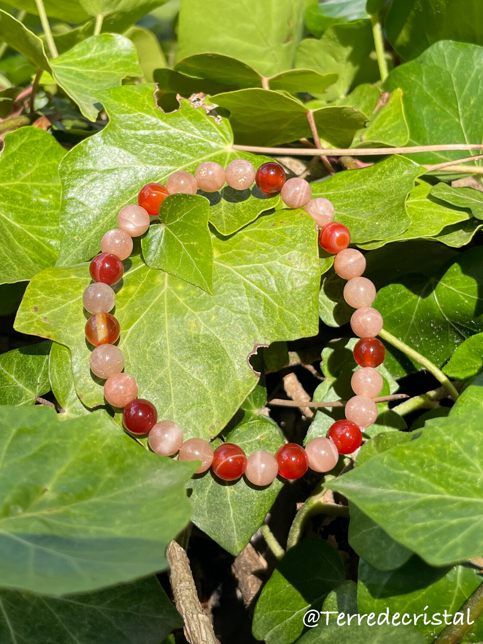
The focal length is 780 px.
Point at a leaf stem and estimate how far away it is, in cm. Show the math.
Location: (421, 362)
Edges: (381, 329), (458, 394)
Size in pixels = sqrt((458 - 381)^2 + (394 - 329)^2) = 101 px
Real size ≈ 1.9 cm
Depth = focal length * real size / size in pixels = 780 * 1.9 / 101 = 14.7 cm
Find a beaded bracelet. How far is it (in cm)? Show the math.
Location: (147, 411)
Edges: (144, 187), (324, 471)
Size in pixels = sqrt((324 - 144)^2 + (471 - 187)^2) = 336 px
Real size ≈ 6.2 cm
Depth = focal length * real size / size in pixels = 780 * 6.2 / 336 = 14.4 cm
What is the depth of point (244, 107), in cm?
16.1
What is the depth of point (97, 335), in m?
0.140
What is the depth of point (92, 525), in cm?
11.2
